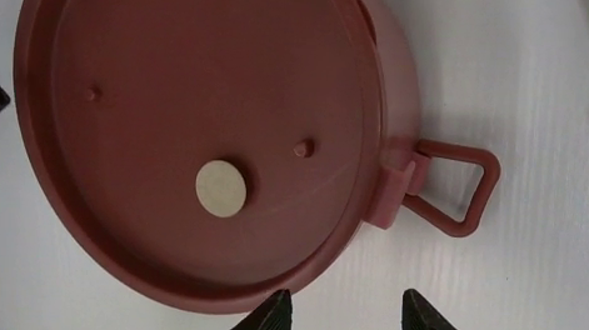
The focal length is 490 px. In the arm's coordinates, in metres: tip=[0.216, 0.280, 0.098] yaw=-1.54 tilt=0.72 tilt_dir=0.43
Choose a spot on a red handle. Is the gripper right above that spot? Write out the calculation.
Red handle: pixel (433, 149)
Going straight down, the gripper lands at: (405, 236)
Offset right in the picture ≈ 0.012 m
Offset up in the picture ≈ 0.041 m
Picture right, in the arm's axes = (cos(yaw), sin(yaw)) = (cos(-1.54), sin(-1.54)) = (0.031, -1.000)
Picture up, in the arm's axes = (-sin(yaw), cos(yaw)) = (1.000, 0.031)
Move = offset right × picture right + offset up × picture up = 0.012 × (0.031, -1.000) + 0.041 × (1.000, 0.031) = (0.041, -0.011) m
Target = tip + move = (0.216, 0.280) + (0.041, -0.011) = (0.257, 0.269) m
Distance to move = √(0.041² + (-0.011)²) = 0.042 m
Lined up (within 0.02 m)? 0.042 ≥ 0.02, so no
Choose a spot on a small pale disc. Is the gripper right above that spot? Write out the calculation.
Small pale disc: pixel (221, 190)
Going straight down, the gripper lands at: (405, 236)
Offset right in the picture ≈ -0.054 m
Offset up in the picture ≈ 0.027 m
Picture right, in the arm's axes = (cos(yaw), sin(yaw)) = (cos(-1.54), sin(-1.54)) = (0.031, -1.000)
Picture up, in the arm's axes = (-sin(yaw), cos(yaw)) = (1.000, 0.031)
Move = offset right × picture right + offset up × picture up = -0.054 × (0.031, -1.000) + 0.027 × (1.000, 0.031) = (0.025, 0.055) m
Target = tip + move = (0.216, 0.280) + (0.025, 0.055) = (0.241, 0.335) m
Distance to move = √(0.025² + 0.055²) = 0.060 m
Lined up (within 0.02 m)? 0.060 ≥ 0.02, so no
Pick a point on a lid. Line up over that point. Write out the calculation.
Lid: pixel (196, 61)
Going straight down, the gripper lands at: (405, 236)
Offset right in the picture ≈ -0.063 m
Offset up in the picture ≈ 0.072 m
Picture right, in the arm's axes = (cos(yaw), sin(yaw)) = (cos(-1.54), sin(-1.54)) = (0.031, -1.000)
Picture up, in the arm's axes = (-sin(yaw), cos(yaw)) = (1.000, 0.031)
Move = offset right × picture right + offset up × picture up = -0.063 × (0.031, -1.000) + 0.072 × (1.000, 0.031) = (0.070, 0.065) m
Target = tip + move = (0.216, 0.280) + (0.070, 0.065) = (0.286, 0.345) m
Distance to move = √(0.070² + 0.065²) = 0.096 m
Already lined up (within 0.02 m)? 0.096 ≥ 0.02, so no
